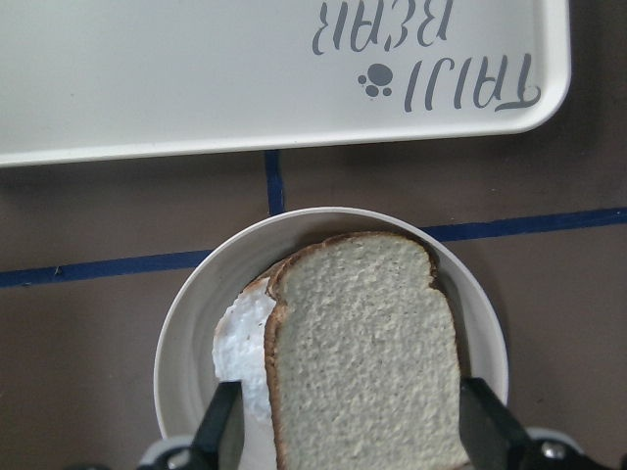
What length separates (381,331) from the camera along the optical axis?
23.7 centimetres

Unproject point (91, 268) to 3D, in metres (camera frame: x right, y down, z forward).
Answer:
(-0.139, 0.023, 0.277)

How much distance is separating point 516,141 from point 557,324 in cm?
11.5

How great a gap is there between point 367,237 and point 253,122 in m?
0.099

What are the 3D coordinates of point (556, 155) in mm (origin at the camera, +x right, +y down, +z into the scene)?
(143, -46, 272)

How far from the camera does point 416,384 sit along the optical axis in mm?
239

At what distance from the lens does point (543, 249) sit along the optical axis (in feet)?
0.902

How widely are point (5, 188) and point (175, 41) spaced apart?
0.449 feet

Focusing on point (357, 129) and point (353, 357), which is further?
point (357, 129)

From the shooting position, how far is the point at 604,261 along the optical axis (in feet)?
0.902

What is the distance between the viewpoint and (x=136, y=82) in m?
0.270

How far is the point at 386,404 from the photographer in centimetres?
23.7

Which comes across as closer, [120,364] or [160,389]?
[160,389]

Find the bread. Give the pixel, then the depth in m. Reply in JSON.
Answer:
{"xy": [362, 353], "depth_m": 0.235}

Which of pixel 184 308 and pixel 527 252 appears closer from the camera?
pixel 184 308

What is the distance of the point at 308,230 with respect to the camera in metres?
0.258

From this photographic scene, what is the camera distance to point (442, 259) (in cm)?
25.2

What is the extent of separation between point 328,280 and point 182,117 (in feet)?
0.434
